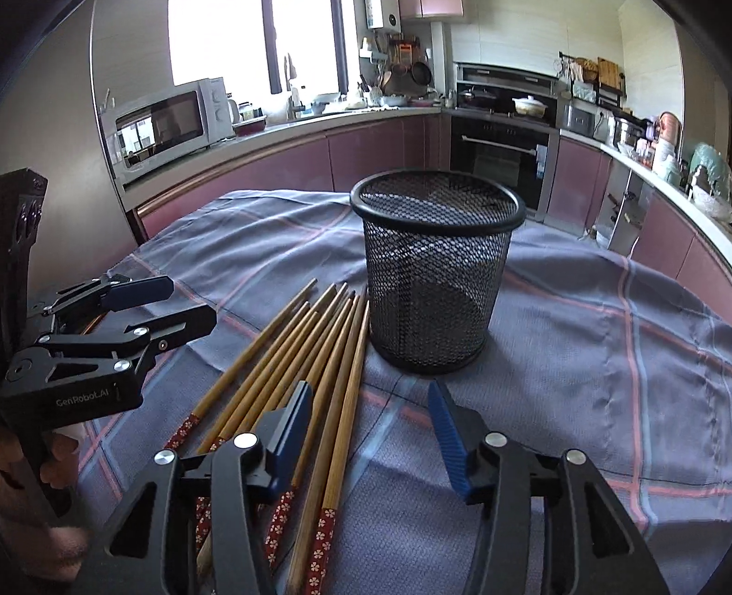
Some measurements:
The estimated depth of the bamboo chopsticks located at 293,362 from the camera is 17.3 centimetres.
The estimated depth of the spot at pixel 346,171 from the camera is 110.9 centimetres.
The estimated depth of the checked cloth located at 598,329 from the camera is 17.1 centimetres.
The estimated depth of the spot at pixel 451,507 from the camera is 10.1 centimetres.
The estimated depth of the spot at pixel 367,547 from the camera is 9.0 centimetres.
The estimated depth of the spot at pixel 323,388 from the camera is 15.6 centimetres.
